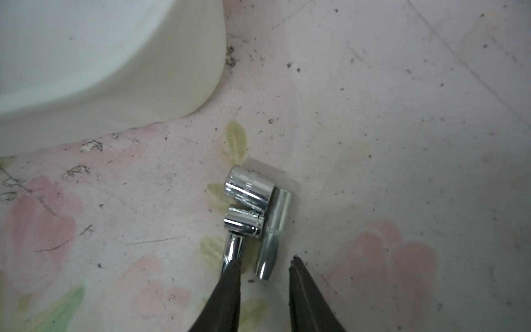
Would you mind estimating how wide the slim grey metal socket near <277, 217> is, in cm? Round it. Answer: 1 cm
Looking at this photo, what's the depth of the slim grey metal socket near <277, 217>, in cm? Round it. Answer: 10 cm
